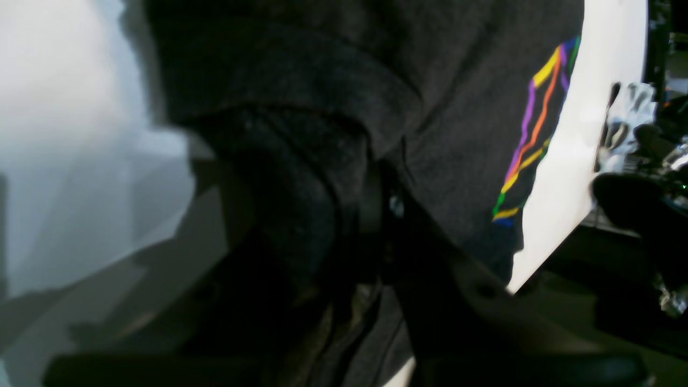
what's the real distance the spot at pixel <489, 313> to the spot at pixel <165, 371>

Looks like 2.2 in.

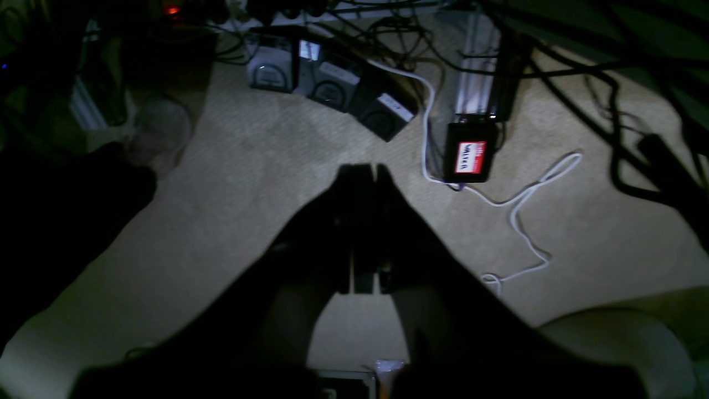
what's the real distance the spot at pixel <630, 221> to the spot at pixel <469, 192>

Looks like 18.9 in.

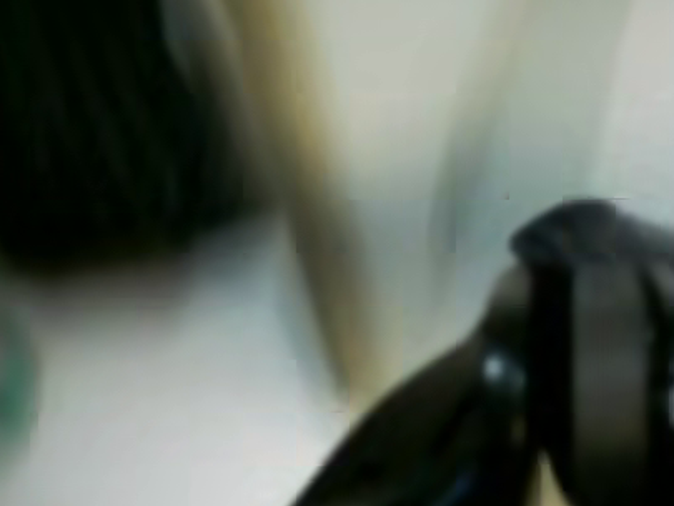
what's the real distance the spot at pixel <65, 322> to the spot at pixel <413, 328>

Looks like 6.5 in.

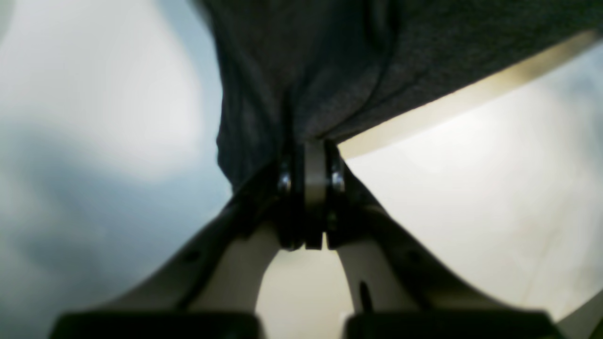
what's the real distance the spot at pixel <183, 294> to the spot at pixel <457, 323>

Looks like 1.9 in.

